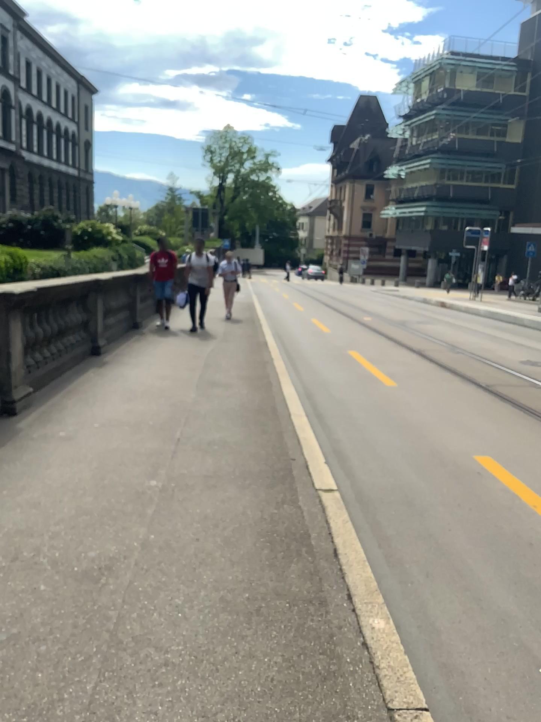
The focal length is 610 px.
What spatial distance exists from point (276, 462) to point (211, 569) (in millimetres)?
1779

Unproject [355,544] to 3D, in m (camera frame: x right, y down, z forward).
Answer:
(0.48, 1.07, 3.39)

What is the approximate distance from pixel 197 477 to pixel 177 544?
41.1 inches

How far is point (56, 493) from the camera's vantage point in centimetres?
377

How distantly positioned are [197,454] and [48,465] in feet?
3.61

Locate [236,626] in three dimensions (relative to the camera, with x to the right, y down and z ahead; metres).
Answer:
(-0.14, 1.13, 2.52)

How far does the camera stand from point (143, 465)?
4.39 meters

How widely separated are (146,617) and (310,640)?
68cm

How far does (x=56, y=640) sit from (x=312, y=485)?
2.17 meters

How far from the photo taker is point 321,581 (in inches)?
116

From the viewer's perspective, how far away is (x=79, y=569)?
114 inches

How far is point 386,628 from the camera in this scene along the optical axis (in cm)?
259

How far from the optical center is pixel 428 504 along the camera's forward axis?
4.26 metres

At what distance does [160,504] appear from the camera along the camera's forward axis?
3713mm

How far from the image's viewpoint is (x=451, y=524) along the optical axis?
391 cm

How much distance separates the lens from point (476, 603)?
2984 mm

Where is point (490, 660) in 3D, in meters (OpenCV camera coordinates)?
(0.93, 1.29, 2.56)
